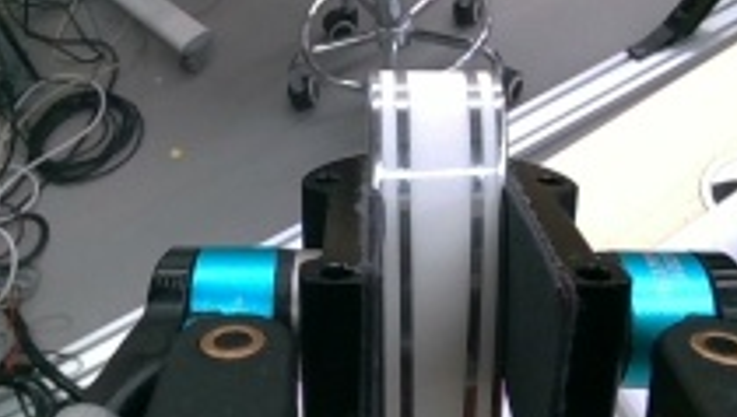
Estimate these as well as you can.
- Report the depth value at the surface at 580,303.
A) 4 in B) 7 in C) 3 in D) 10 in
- C) 3 in
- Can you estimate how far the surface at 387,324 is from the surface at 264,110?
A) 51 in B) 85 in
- A) 51 in
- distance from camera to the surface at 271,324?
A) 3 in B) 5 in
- A) 3 in
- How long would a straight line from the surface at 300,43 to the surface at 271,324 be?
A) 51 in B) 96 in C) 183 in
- A) 51 in
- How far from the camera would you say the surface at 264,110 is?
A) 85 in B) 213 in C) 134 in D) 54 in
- D) 54 in
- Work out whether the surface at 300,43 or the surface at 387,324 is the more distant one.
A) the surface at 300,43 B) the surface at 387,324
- A) the surface at 300,43
